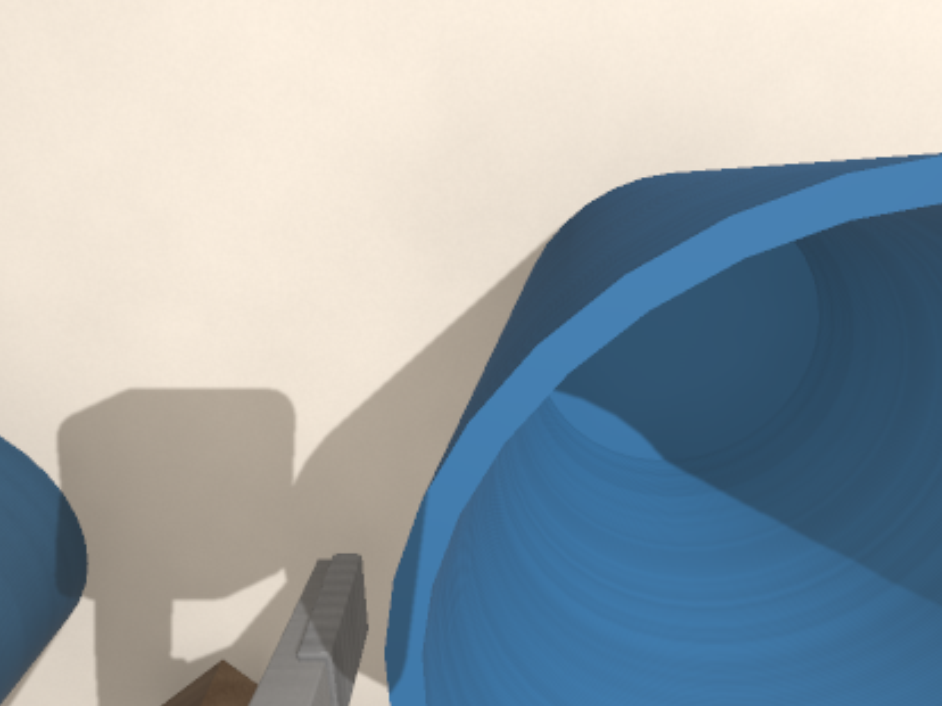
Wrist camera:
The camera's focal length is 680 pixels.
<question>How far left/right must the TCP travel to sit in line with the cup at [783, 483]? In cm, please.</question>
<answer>4.0 cm to the right.</answer>
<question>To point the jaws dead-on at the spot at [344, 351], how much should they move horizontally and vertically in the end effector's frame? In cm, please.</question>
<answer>4.1 cm to the left, 5.0 cm up.</answer>
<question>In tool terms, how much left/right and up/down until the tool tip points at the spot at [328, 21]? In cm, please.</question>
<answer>3.8 cm to the left, 10.7 cm up.</answer>
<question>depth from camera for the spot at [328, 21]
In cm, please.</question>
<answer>11.0 cm.</answer>
